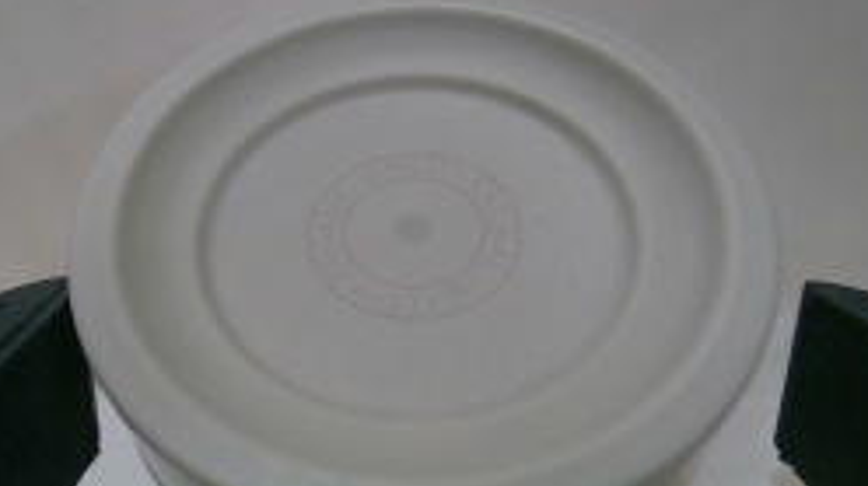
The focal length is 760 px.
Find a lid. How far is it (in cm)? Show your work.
Pixel: (425, 267)
Edges: (75, 269), (775, 269)
Apparent span = 775 − 75 = 700 px
Physical span ≈ 7.4 cm
Distance = focal length × physical span ÷ apparent span = 760 × 7.4 ÷ 700 = 8.0 cm
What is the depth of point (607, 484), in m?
0.066
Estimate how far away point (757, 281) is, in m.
0.077
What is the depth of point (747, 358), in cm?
7.2
